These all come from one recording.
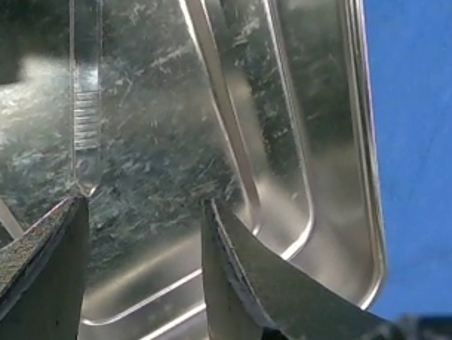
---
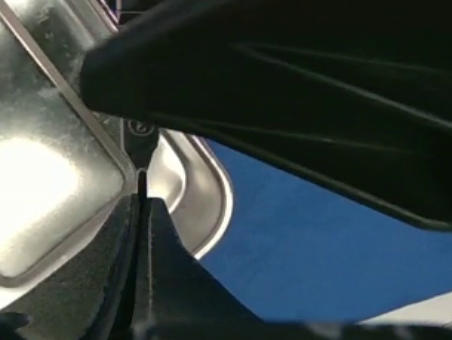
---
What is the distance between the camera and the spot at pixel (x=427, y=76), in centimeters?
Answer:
10.5cm
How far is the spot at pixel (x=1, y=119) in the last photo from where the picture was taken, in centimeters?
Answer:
27.8cm
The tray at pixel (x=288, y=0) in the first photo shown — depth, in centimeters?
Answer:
20.6cm
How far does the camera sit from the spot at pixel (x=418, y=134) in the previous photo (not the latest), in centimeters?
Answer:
28.3cm
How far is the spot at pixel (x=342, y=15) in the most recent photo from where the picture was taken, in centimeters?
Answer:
9.7cm
